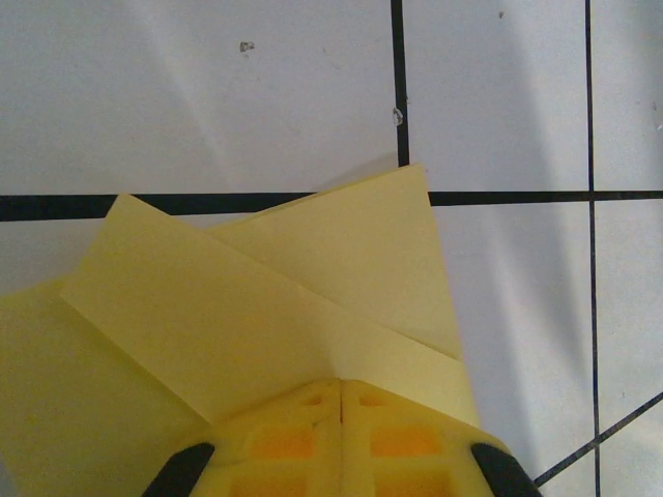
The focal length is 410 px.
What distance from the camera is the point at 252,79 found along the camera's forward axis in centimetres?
8.3

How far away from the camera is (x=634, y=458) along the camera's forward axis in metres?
0.185

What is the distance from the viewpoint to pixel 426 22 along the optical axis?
0.360 ft

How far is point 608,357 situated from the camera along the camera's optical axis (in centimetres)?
17.1

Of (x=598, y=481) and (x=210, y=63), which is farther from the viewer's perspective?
(x=598, y=481)

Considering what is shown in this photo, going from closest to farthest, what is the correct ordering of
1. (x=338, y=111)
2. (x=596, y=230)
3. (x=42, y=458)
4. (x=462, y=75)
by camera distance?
(x=42, y=458), (x=338, y=111), (x=462, y=75), (x=596, y=230)

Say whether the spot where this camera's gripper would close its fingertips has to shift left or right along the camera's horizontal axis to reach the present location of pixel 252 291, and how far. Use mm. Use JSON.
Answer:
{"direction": "left", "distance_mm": 17}

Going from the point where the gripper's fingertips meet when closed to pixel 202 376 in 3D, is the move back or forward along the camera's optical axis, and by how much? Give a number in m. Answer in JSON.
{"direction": "back", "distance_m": 0.017}

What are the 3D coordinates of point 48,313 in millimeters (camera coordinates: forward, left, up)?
(65, 45, -10)

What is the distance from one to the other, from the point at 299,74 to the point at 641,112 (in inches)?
6.98

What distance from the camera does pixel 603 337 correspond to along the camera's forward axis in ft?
0.551

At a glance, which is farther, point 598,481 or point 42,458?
point 598,481

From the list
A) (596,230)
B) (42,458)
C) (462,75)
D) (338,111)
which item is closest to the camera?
(42,458)

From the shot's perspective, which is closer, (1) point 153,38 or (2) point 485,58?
(1) point 153,38

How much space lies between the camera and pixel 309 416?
0.073 m

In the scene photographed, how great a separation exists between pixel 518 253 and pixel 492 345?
3.1cm

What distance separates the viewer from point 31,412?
64 millimetres

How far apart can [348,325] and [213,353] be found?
3.1 cm

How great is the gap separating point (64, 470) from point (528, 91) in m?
0.158

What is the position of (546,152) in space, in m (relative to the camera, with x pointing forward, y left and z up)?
(0.142, -0.076, 0.034)

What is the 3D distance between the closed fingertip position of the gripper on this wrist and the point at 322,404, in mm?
17

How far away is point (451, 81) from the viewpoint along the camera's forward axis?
0.115 m

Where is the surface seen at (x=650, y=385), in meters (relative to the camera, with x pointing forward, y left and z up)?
(0.194, -0.153, -0.065)

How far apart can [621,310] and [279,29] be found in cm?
18.0

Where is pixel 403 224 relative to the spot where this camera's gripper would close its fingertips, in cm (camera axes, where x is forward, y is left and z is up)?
(1.2, -1.8, 4.1)

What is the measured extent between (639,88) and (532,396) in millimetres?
147

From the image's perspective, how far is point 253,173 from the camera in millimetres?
84
